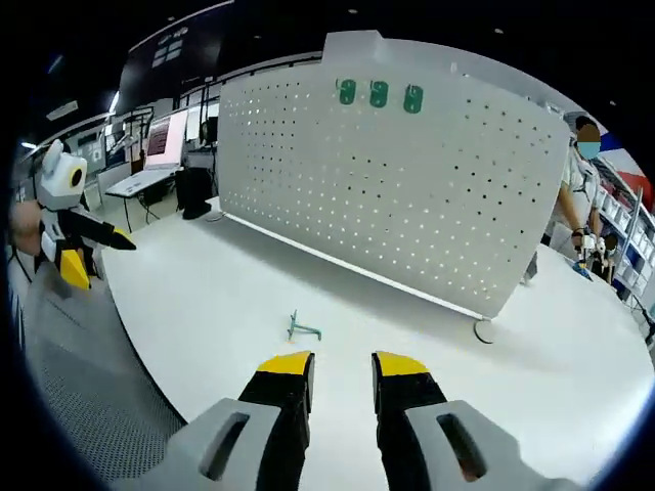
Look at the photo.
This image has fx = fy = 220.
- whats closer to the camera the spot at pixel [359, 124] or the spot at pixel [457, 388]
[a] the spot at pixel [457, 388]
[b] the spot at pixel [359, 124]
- a
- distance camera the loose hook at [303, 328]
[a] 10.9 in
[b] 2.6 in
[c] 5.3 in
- a
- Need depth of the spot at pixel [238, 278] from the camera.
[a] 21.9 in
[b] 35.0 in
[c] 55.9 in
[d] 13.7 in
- d
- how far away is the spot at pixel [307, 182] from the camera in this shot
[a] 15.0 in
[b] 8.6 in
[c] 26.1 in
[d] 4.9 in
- a
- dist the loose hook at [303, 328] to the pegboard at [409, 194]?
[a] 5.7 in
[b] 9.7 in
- b
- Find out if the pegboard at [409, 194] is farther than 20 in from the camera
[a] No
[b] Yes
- a
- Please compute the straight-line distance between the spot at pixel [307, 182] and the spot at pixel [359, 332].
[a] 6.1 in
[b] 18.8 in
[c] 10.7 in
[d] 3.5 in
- c
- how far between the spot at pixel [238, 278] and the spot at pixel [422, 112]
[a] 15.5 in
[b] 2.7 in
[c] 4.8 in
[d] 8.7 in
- a
